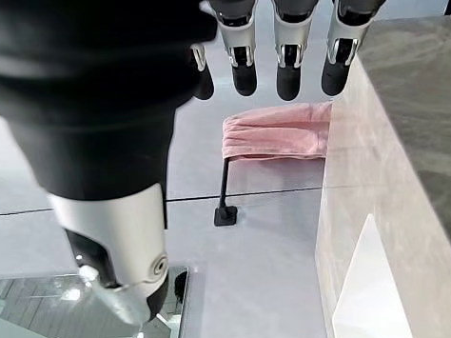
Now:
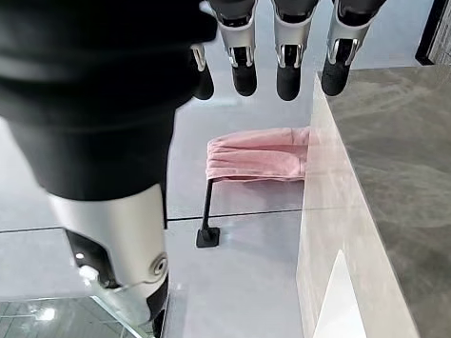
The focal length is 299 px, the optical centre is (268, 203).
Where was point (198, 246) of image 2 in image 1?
[216, 224]
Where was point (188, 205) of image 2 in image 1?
[206, 184]
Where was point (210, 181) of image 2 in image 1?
[226, 160]
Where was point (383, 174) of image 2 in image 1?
[423, 124]
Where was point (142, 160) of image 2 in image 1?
on the gripper
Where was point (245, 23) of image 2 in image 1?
on the gripper
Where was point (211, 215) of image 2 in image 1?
[228, 194]
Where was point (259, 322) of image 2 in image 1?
[278, 299]
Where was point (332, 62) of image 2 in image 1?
on the gripper
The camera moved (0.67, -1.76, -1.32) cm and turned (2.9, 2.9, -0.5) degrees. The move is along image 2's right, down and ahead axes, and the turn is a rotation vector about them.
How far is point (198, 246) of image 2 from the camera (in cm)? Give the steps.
In image 1: (216, 224)
Lens distortion: small
Without the rotation = (216, 224) rotated by (-2.9, -2.9, 0.5) degrees = (200, 239)
Parallax in y = 239 - 246 = -7 px, too small to triangulate
Estimated depth ≈ 82.3 cm
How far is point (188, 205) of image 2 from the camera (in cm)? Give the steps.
In image 1: (206, 184)
Lens distortion: small
Without the rotation = (206, 184) rotated by (-2.9, -2.9, 0.5) degrees = (190, 198)
Parallax in y = 198 - 205 = -7 px, too small to triangulate
Estimated depth ≈ 93.8 cm
